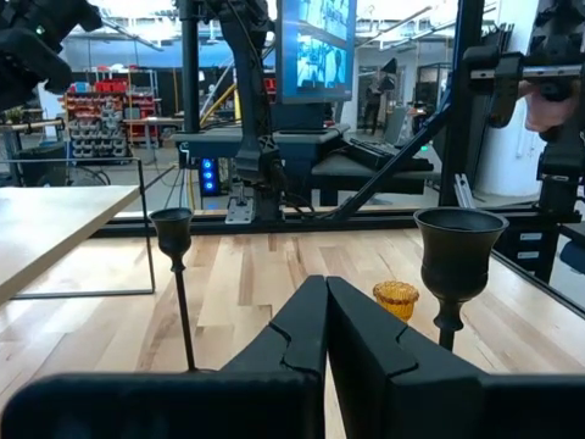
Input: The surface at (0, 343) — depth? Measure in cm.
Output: around 41.2cm
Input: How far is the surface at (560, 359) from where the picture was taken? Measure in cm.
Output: around 40.8cm
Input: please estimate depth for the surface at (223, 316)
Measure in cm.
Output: around 47.3cm
